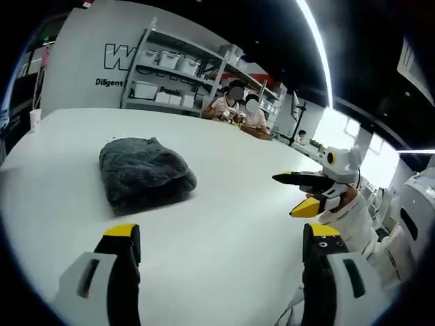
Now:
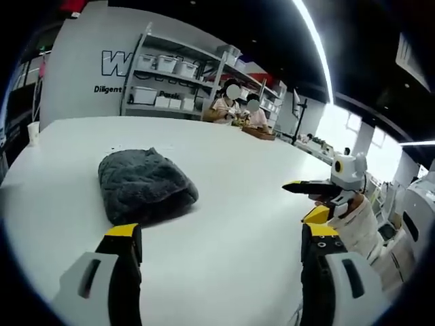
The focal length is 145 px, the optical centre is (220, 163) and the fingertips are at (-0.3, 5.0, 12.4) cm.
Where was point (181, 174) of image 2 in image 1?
[181, 161]
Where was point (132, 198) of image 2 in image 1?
[133, 180]
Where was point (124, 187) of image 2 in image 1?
[125, 170]
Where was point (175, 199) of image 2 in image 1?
[175, 185]
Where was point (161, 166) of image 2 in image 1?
[162, 153]
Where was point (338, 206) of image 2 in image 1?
[329, 199]
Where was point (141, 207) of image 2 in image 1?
[142, 190]
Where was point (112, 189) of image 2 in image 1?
[114, 171]
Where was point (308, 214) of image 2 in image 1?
[297, 207]
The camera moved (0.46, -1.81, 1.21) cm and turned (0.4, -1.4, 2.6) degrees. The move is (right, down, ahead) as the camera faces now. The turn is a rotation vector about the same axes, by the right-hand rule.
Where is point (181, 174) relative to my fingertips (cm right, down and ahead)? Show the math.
In image 1: (181, 161)
Lens distortion: too large to triangulate
Depth by eye ≈ 23.7 cm
Right of the camera ≈ -6.6 cm
Down from the camera ≈ 2.0 cm
From the fingertips = (right, down, depth) − fingertips = (-6.6, 2.0, 23.7) − (-0.3, 5.0, 12.4) = (-6.3, -3.0, 11.3) cm
Would closing now pinch that exact spot? no
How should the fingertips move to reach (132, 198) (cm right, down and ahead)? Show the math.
In image 1: (133, 180)
Lens distortion: too large to triangulate
Depth by eye ≈ 17.4 cm
Right of the camera ≈ -12.6 cm
Down from the camera ≈ 5.1 cm
From the fingertips = (right, down, depth) − fingertips = (-12.6, 5.1, 17.4) − (-0.3, 5.0, 12.4) = (-12.3, 0.1, 5.0) cm
Would closing now pinch that exact spot? no
